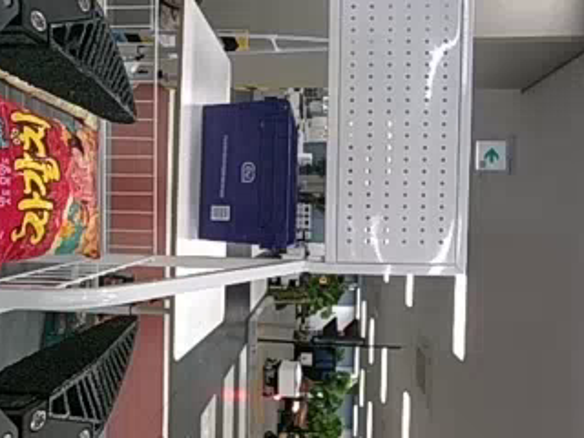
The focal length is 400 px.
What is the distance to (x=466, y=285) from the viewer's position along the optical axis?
3.860 meters

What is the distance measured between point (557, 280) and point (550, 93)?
118.4cm

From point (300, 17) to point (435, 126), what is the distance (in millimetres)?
1987

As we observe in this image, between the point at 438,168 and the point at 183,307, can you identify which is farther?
the point at 183,307

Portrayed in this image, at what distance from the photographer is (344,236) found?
1.794 ft

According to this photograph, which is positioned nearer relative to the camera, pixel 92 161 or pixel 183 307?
pixel 92 161

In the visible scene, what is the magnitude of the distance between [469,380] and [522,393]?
1.000m

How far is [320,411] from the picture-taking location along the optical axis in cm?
812.7

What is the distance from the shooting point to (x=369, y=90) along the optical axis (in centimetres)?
53.8

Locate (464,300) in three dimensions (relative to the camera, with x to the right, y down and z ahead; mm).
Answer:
(1693, 798, 3877)

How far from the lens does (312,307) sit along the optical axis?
8.838 metres

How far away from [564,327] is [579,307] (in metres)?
0.190

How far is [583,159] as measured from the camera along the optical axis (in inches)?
85.94

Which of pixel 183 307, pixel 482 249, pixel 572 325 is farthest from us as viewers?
pixel 482 249

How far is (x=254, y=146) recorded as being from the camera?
1408mm

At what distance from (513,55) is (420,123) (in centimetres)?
227.1

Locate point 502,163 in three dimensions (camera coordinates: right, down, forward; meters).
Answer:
(1.614, -0.426, 3.014)

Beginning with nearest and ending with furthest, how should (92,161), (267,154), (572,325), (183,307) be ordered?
(92,161)
(183,307)
(267,154)
(572,325)

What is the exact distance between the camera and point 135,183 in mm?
1755

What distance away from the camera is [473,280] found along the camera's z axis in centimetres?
365.5

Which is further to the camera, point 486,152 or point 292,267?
point 486,152

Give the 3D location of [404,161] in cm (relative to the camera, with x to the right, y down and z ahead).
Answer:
(15.3, -7.8, 53.8)

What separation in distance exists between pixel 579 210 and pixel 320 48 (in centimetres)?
170.0
